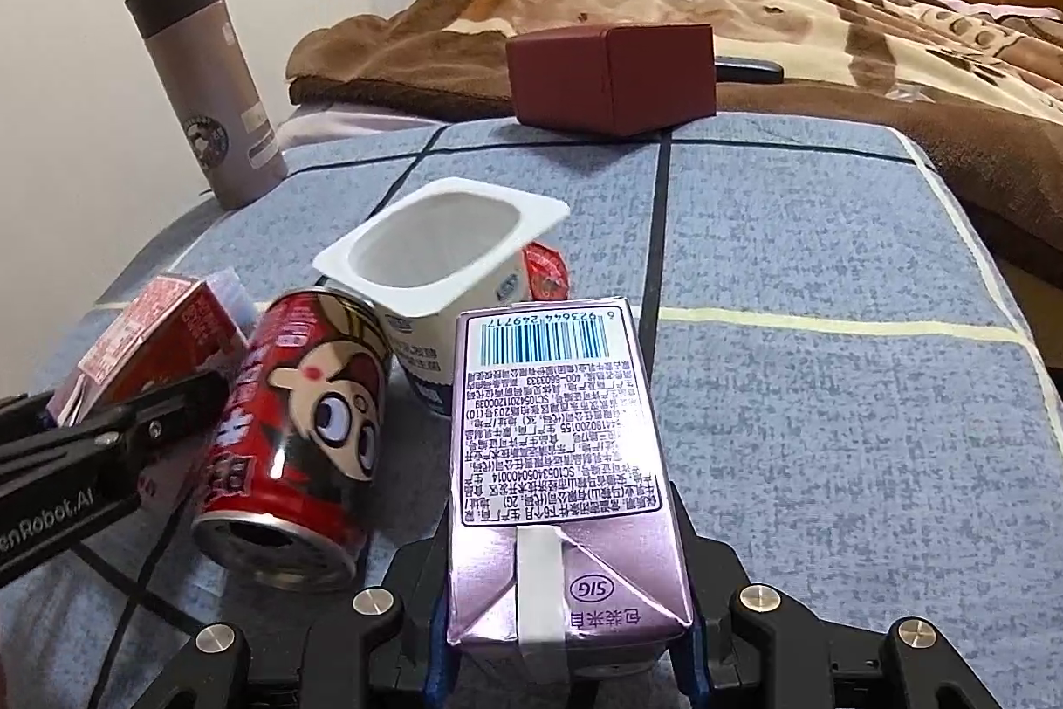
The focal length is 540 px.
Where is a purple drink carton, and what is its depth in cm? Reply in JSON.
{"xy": [567, 569], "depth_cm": 7.6}
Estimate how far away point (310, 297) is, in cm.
15.8
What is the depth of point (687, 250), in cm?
22.0
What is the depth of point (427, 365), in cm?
15.8
